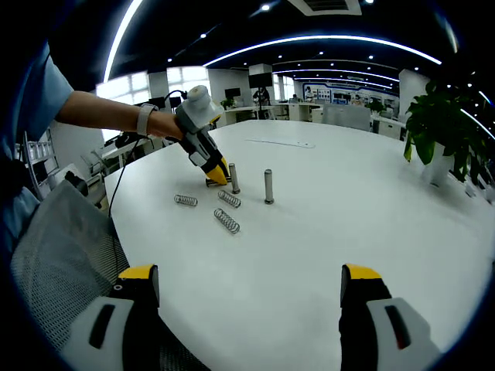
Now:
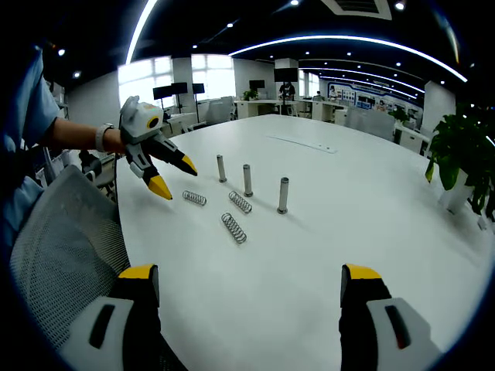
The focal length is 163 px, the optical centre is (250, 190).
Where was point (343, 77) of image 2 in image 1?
[317, 77]
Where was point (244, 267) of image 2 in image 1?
[241, 255]
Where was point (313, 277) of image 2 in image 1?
[309, 255]
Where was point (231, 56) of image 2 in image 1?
[206, 67]
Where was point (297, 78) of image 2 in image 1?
[272, 82]
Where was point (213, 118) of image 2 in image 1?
hidden
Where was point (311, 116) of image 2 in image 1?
[288, 118]
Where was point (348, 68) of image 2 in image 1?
[321, 67]
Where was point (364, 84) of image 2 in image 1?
[339, 81]
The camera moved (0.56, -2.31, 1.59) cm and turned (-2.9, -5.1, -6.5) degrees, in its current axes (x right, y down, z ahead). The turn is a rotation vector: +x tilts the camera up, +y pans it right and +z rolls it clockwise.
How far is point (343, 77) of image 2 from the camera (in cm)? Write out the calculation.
In image 1: (317, 77)
Lens distortion: too large to triangulate
Estimated depth ≈ 513.8 cm
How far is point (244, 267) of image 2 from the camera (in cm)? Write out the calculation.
In image 1: (241, 255)
Lens distortion: too large to triangulate
Estimated depth ≈ 18.1 cm
